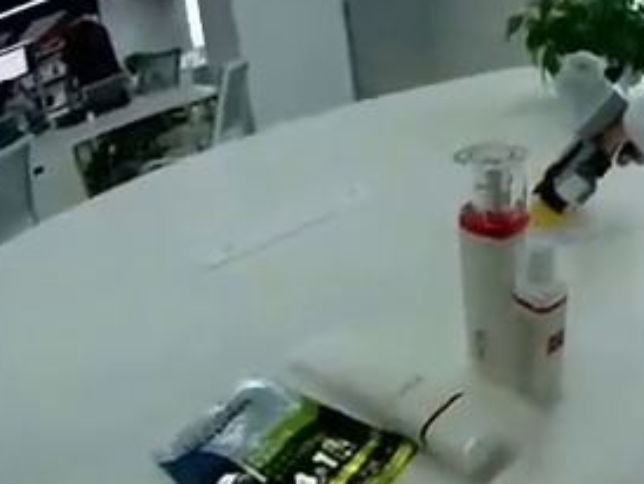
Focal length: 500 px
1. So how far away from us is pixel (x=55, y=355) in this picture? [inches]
around 20in
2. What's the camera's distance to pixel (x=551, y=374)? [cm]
around 30cm
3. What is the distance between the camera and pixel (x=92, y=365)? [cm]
around 47cm
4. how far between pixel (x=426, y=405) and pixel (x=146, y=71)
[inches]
around 154in
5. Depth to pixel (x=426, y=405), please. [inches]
around 12in
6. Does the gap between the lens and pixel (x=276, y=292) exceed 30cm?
yes
